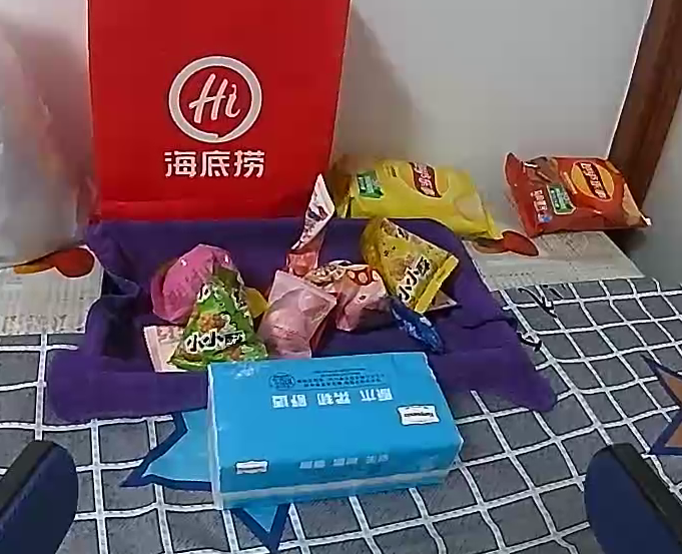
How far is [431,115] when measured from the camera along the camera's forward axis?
2.379 ft

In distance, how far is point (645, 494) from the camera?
0.088 metres

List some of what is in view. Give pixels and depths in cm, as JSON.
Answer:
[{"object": "red paper bag", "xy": [217, 87], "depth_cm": 52.3}, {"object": "red chip bag", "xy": [576, 193], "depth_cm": 73.6}, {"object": "yellow chip bag", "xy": [416, 193], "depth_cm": 67.2}, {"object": "purple cloth tray", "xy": [131, 378], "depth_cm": 40.4}, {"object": "blue tissue pack", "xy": [331, 429], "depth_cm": 37.0}]

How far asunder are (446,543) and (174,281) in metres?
0.282

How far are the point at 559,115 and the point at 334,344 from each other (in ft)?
1.582

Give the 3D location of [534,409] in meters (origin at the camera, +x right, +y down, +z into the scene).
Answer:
(0.157, 0.108, 0.478)

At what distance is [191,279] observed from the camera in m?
0.470

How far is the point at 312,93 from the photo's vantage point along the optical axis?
21.47 inches

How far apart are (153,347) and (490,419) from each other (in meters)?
0.266

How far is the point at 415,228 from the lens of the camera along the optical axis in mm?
626

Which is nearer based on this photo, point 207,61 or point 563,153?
point 207,61

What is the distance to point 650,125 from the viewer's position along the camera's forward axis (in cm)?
76.6

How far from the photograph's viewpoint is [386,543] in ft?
1.206

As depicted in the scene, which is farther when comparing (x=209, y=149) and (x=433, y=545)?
(x=209, y=149)

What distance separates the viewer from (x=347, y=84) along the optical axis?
674mm

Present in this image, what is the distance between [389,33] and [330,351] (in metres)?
0.369

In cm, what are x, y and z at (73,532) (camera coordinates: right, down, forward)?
(-16.7, 16.1, 33.7)

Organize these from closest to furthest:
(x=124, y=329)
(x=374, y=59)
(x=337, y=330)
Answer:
(x=124, y=329), (x=337, y=330), (x=374, y=59)
